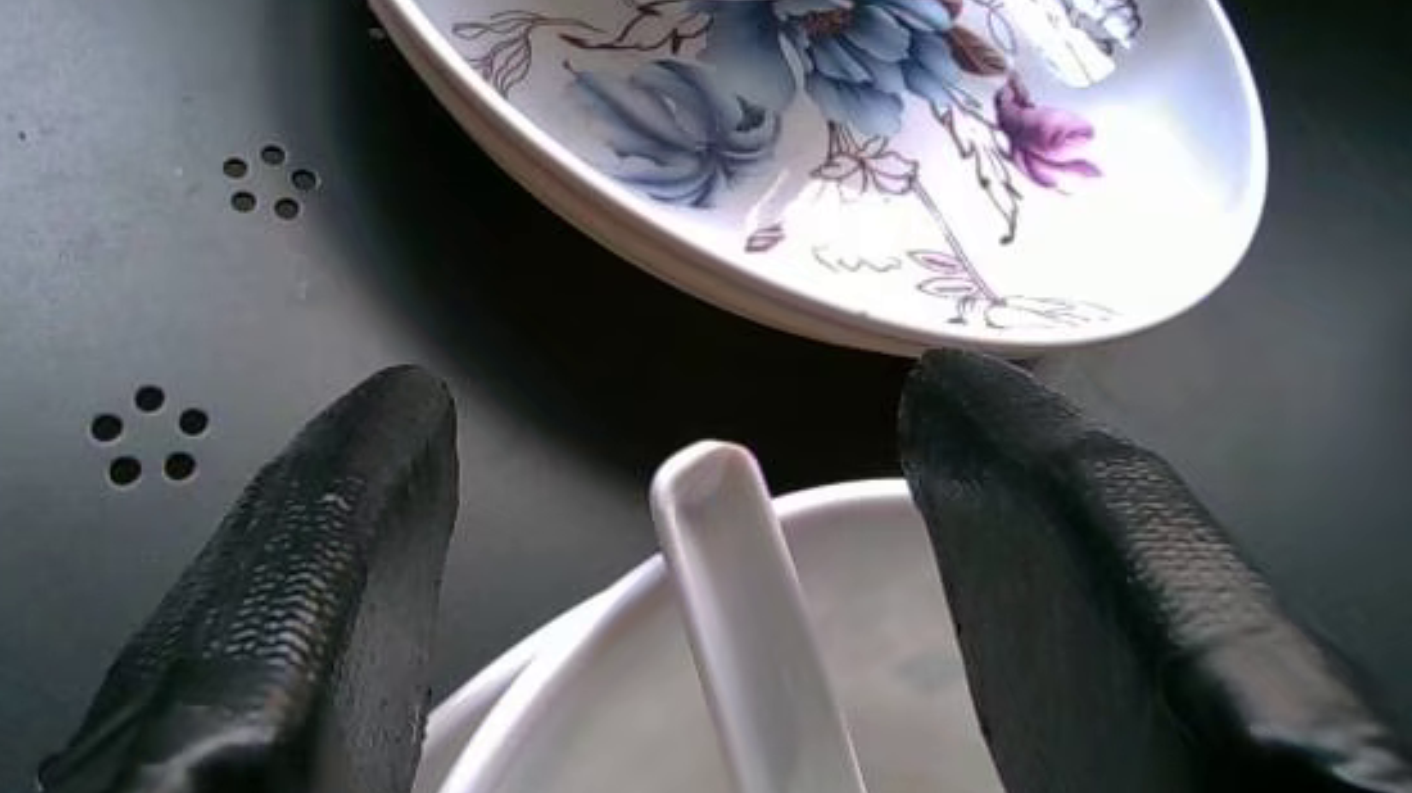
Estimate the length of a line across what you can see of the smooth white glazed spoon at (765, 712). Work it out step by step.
Real size ≈ 1.3 cm
Edge pixels: (717, 728), (832, 690)
Size in the image = sqrt((832 - 717)^2 + (728 - 690)^2) = 121 px
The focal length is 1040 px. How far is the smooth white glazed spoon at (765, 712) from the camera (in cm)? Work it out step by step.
Depth = focal length * real size / size in the image = 1040 * 1.3 / 121 = 11.2 cm
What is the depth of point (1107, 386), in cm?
22.4
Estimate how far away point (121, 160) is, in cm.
17.4
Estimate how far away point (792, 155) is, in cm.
22.1
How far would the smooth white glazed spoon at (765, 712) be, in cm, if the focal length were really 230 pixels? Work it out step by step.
Depth = focal length * real size / size in the image = 230 * 1.3 / 121 = 2.5 cm
